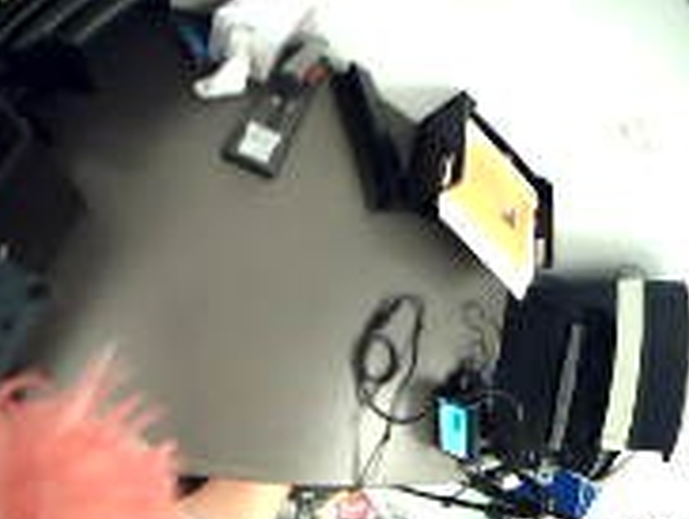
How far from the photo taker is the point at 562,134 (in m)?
0.470

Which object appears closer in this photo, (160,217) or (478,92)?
(160,217)

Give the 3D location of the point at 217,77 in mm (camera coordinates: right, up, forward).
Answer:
(-184, 281, 374)

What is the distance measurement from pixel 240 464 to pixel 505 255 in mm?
591

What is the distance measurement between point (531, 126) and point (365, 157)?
1.137ft

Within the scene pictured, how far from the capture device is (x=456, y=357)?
556 millimetres

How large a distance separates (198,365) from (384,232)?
37.1 cm

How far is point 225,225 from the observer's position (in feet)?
1.273

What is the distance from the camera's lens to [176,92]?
0.387 meters

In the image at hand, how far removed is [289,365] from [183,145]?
0.364 meters

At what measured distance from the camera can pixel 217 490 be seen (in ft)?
1.338

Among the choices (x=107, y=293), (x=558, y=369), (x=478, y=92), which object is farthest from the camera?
(x=558, y=369)

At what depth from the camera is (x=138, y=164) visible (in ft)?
1.127

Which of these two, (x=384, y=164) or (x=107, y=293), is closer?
(x=107, y=293)

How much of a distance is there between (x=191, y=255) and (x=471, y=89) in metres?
0.558

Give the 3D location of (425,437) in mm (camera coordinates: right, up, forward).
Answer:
(170, -355, 494)

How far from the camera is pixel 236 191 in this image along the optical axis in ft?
1.322

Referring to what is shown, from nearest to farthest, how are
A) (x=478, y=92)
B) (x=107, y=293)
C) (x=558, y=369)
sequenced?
1. (x=107, y=293)
2. (x=478, y=92)
3. (x=558, y=369)

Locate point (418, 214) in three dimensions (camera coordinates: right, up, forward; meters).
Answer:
(0.145, 0.092, 0.561)

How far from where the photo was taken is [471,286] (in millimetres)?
607

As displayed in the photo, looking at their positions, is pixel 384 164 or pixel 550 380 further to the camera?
pixel 550 380

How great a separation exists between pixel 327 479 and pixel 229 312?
32.5 centimetres

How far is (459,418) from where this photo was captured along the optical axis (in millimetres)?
446
